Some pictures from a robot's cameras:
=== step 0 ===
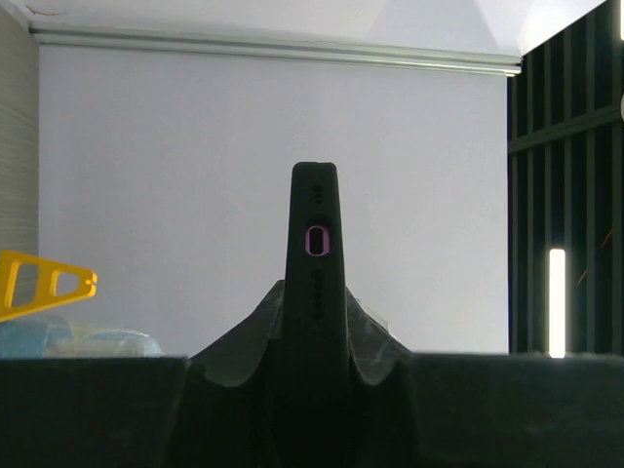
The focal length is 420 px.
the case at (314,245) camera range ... 0.10 m
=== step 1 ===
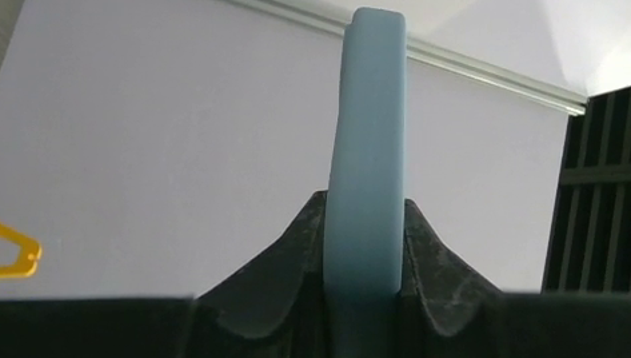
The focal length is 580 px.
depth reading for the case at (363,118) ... 0.11 m
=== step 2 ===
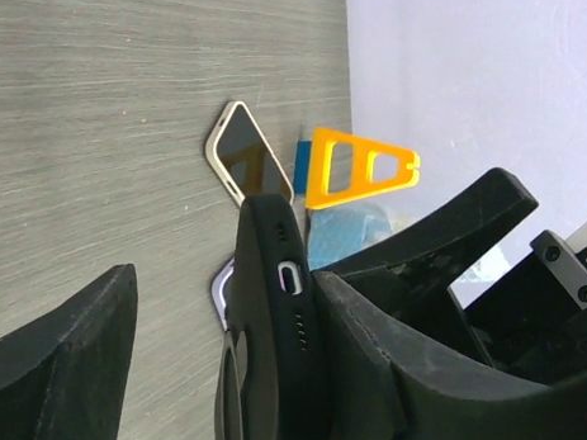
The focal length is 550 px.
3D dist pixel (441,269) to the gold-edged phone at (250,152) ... 0.37 m
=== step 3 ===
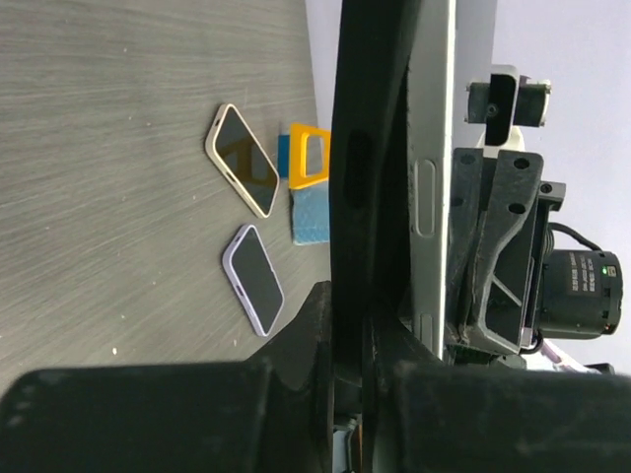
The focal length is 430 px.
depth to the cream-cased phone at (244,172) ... 0.54 m
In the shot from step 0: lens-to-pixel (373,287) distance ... 0.87 m
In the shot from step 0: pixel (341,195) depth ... 0.86 m
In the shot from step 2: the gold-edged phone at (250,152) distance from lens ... 0.56 m
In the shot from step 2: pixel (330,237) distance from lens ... 0.68 m
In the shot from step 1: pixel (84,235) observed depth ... 0.86 m
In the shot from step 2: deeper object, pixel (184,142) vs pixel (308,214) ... pixel (308,214)
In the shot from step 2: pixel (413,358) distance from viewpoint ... 0.09 m
